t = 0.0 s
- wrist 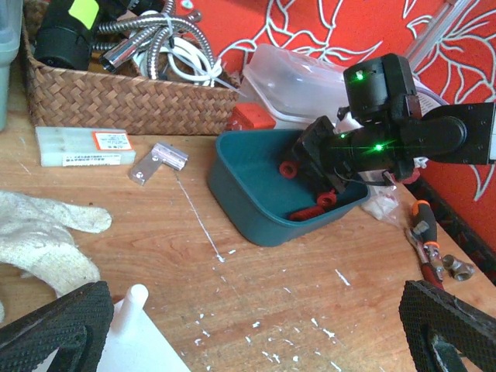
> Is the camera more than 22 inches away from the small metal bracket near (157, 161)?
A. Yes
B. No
B
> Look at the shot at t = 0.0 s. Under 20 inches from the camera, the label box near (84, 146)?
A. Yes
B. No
A
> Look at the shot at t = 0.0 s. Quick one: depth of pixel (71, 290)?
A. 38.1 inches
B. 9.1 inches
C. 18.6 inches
B
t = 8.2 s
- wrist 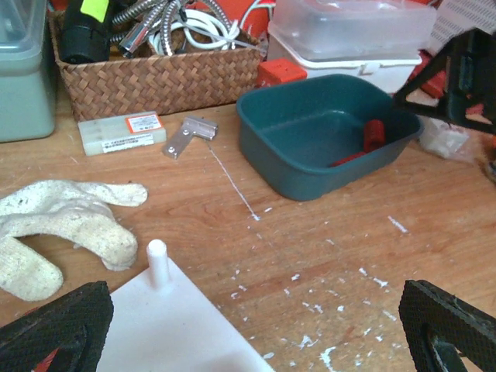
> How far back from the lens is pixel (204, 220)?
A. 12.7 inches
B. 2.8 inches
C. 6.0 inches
A
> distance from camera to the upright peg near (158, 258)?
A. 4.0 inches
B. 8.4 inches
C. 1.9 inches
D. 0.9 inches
B
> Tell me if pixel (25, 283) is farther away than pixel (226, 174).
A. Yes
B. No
B
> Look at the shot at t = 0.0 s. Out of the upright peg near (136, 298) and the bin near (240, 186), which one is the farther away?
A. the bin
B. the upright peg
A
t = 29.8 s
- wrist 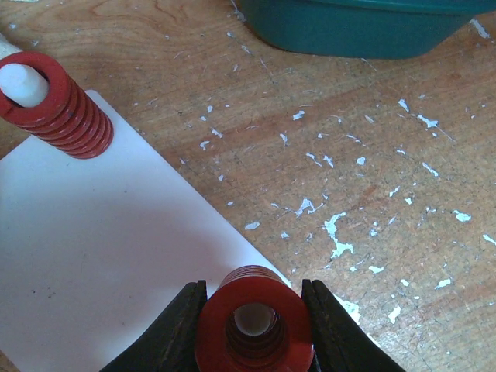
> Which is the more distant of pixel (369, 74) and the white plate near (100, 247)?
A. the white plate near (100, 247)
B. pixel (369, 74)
B
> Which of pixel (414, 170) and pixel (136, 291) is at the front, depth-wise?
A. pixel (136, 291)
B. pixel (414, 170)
A
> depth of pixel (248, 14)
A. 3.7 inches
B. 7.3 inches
B
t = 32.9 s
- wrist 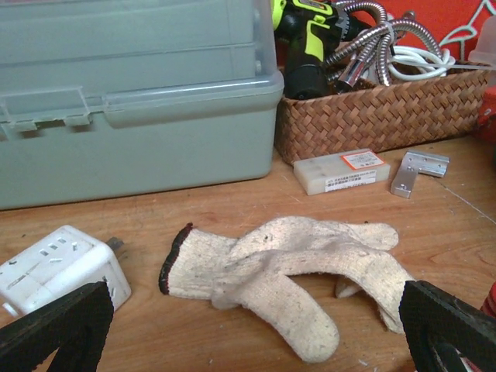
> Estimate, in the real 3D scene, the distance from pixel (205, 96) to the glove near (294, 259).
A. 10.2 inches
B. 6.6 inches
B
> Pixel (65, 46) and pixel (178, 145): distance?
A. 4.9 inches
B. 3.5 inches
A
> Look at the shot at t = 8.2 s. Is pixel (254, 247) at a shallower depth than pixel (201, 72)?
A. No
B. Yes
B
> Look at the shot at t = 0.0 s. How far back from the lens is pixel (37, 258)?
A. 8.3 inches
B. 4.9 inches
A
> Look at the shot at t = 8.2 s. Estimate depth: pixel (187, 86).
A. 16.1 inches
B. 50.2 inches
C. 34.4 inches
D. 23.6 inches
A
